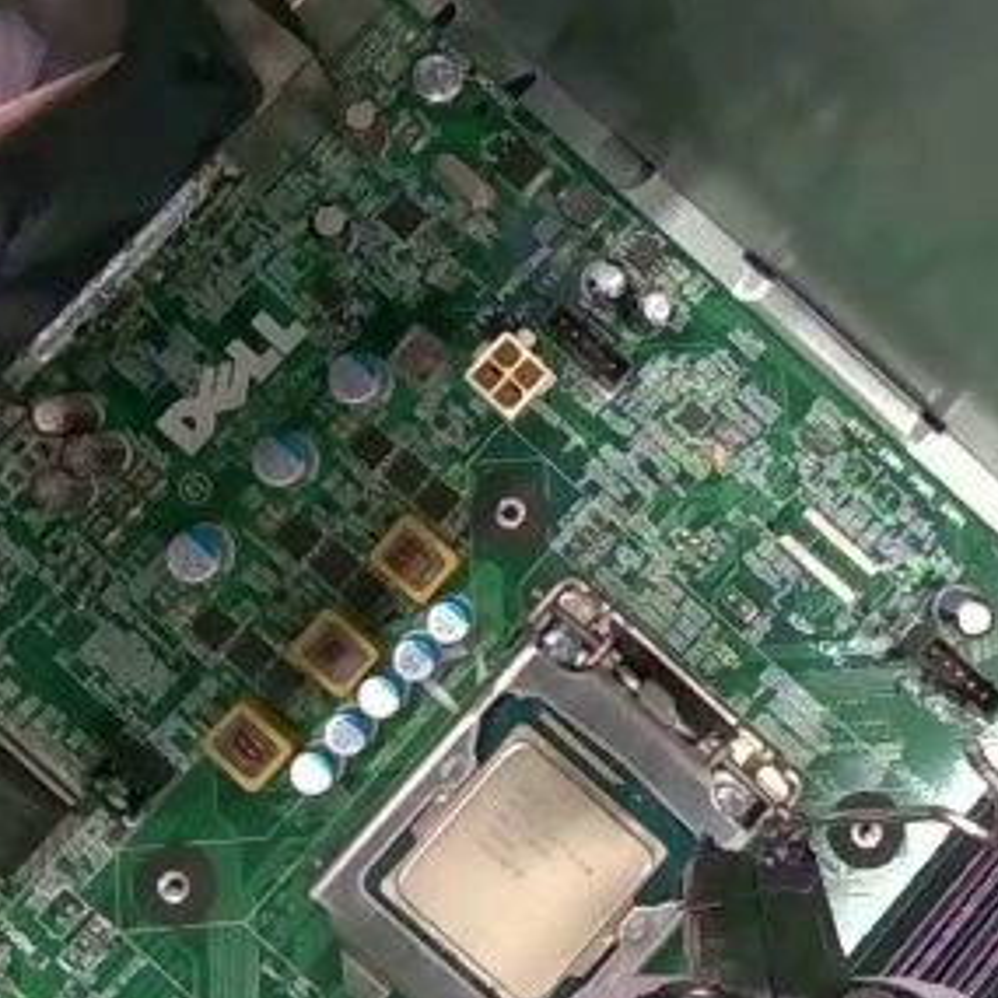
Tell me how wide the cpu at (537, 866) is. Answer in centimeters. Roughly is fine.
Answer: That'd be about 3 cm.
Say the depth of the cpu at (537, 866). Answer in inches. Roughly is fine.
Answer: Somewhere near 8 in.
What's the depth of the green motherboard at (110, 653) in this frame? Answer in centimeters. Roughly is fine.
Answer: Depth: 21 cm.
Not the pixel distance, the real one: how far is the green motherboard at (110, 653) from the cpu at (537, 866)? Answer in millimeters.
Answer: About 73 mm.
